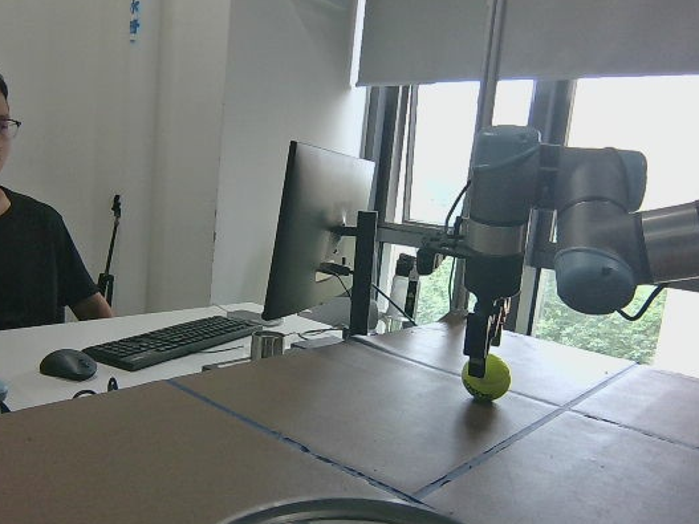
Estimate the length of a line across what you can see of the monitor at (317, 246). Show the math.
Real size ~ 31.4 cm
Edge pixels: (307, 308), (333, 151)
Size in pixels = sqrt((333 - 307)**2 + (308 - 151)**2) = 159 px
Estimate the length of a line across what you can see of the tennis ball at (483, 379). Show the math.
Real size ~ 6.4 cm
Edge pixels: (466, 387), (509, 369)
Size in pixels = sqrt((509 - 466)**2 + (387 - 369)**2) = 47 px
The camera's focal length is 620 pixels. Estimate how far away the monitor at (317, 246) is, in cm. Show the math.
Distance = focal length * real size / size in pixels = 620 * 31.4 / 159 = 122.4 cm
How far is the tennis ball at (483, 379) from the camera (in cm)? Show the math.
Distance = focal length * real size / size in pixels = 620 * 6.4 / 47 = 84.4 cm
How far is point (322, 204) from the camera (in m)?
1.20
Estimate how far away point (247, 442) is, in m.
0.67
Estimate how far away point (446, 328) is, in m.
1.32
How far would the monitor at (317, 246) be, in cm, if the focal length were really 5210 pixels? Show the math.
Distance = focal length * real size / size in pixels = 5210 * 31.4 / 159 = 1028.9 cm
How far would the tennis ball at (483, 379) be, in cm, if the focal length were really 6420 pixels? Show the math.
Distance = focal length * real size / size in pixels = 6420 * 6.4 / 47 = 874.2 cm
